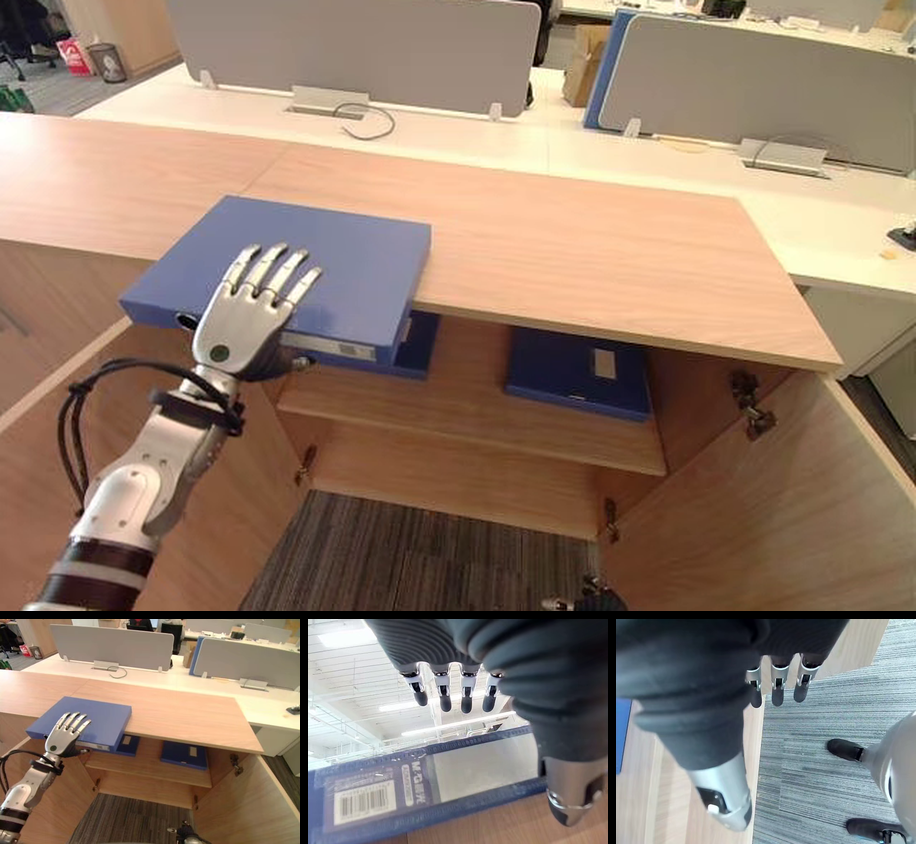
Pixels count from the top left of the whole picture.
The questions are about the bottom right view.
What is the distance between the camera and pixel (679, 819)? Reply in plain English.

The distance between the lens and pixel (679, 819) is 70.0 centimetres.

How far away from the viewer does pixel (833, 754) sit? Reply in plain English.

The camera depth at pixel (833, 754) is 55.4 centimetres.

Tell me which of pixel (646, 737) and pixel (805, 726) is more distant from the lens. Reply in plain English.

In terms of distance to the camera, between pixel (646, 737) and pixel (805, 726) the larger belongs to pixel (805, 726).

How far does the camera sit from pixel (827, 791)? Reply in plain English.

The estimated depth of pixel (827, 791) from the camera is 55.5 centimetres.

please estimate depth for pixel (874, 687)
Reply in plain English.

The camera depth at pixel (874, 687) is 52.5 centimetres.

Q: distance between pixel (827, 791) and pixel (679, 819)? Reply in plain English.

The Euclidean distance from pixel (827, 791) to pixel (679, 819) measures 70.1 centimetres.

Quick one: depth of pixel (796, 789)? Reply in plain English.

The photo places pixel (796, 789) at a depth of 60.7 centimetres.

